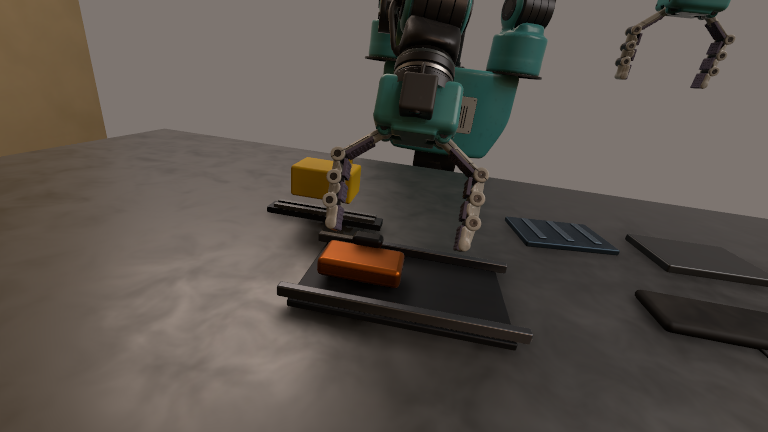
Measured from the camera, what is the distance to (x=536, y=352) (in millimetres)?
305

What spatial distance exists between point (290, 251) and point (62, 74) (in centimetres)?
242.7

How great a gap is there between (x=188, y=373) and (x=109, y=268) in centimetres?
18.6

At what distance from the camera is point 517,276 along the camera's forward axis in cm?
42.6

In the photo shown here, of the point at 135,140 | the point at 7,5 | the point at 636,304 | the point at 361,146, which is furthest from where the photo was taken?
the point at 7,5

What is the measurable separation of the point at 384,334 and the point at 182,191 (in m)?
0.448

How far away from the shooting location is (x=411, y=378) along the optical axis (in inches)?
10.33

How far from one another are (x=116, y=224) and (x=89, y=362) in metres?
0.249

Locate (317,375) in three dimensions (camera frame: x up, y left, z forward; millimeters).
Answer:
(-123, 51, 255)

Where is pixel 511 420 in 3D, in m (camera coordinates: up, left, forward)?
(-0.147, -0.092, 0.239)

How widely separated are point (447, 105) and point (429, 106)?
0.099 ft

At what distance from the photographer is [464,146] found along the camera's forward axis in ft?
3.308

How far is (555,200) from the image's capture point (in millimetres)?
757

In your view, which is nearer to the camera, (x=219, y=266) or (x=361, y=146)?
(x=361, y=146)

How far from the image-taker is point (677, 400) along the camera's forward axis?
27.2 cm

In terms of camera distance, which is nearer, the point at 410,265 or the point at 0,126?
the point at 410,265

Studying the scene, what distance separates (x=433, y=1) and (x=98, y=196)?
1.782ft

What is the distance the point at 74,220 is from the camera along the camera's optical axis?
16.85 inches

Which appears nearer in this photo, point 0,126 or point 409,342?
point 409,342

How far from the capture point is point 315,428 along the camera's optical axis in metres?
0.217

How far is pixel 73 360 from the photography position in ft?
0.797

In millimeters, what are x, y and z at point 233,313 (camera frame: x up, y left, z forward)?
(-90, 139, 306)

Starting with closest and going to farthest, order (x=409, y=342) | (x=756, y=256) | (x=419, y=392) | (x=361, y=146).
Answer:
(x=419, y=392), (x=409, y=342), (x=361, y=146), (x=756, y=256)
